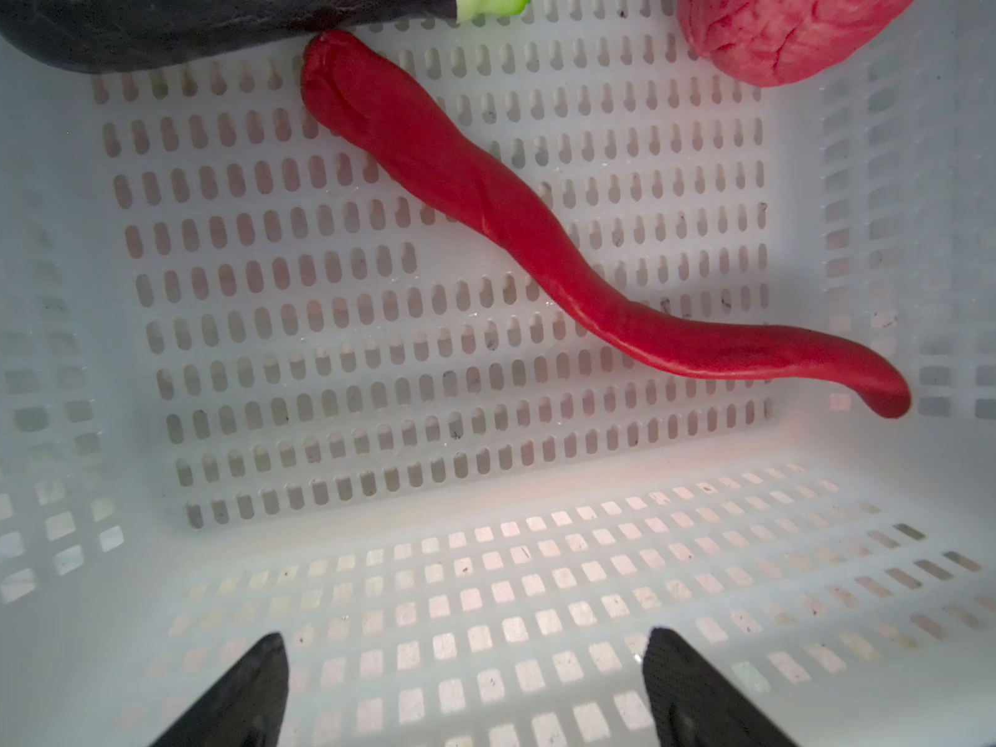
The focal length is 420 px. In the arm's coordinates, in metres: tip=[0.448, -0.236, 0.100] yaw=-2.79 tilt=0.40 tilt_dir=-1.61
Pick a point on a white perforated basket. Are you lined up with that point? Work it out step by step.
White perforated basket: at (246, 408)
Spot straight below the gripper: (425, 503)
Gap right in the image: about -0.076 m
Gap up in the image: about 0.043 m
Image right, in the arm's axes = (cos(yaw), sin(yaw)) = (cos(-2.79), sin(-2.79)) = (-0.939, -0.344)
Image up, in the arm's axes = (-sin(yaw), cos(yaw)) = (0.344, -0.939)
Move = gap right * image right + gap up * image up = -0.076 * (-0.939, -0.344) + 0.043 * (0.344, -0.939) = (0.086, -0.014) m
New position = tip + move = (0.448, -0.236) + (0.086, -0.014) = (0.534, -0.250) m
Length of the move = sqrt(0.086^2 + (-0.014)^2) = 0.087 m
Lined up (within 0.02 m)? 0.087 >= 0.02, so no
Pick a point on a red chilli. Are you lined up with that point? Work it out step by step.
Red chilli: at (362, 94)
Spot straight below the gripper: (425, 503)
Gap right in the image: about -0.024 m
Gap up in the image: about 0.152 m
Image right, in the arm's axes = (cos(yaw), sin(yaw)) = (cos(-2.79), sin(-2.79)) = (-0.939, -0.344)
Image up, in the arm's axes = (-sin(yaw), cos(yaw)) = (0.344, -0.939)
Move = gap right * image right + gap up * image up = -0.024 * (-0.939, -0.344) + 0.152 * (0.344, -0.939) = (0.075, -0.134) m
New position = tip + move = (0.448, -0.236) + (0.075, -0.134) = (0.523, -0.370) m
Length of the move = sqrt(0.075^2 + (-0.134)^2) = 0.154 m
Lined up (within 0.02 m)? 0.154 >= 0.02, so no
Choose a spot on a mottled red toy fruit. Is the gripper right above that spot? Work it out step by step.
Mottled red toy fruit: at (773, 42)
Spot straight below the gripper: (425, 503)
Gap right in the image: about 0.121 m
Gap up in the image: about 0.167 m
Image right, in the arm's axes = (cos(yaw), sin(yaw)) = (cos(-2.79), sin(-2.79)) = (-0.939, -0.344)
Image up, in the arm's axes = (-sin(yaw), cos(yaw)) = (0.344, -0.939)
Move = gap right * image right + gap up * image up = 0.121 * (-0.939, -0.344) + 0.167 * (0.344, -0.939) = (-0.056, -0.198) m
New position = tip + move = (0.448, -0.236) + (-0.056, -0.198) = (0.392, -0.434) m
Length of the move = sqrt((-0.056)^2 + (-0.198)^2) = 0.206 m
Lined up (within 0.02 m)? 0.206 >= 0.02, so no
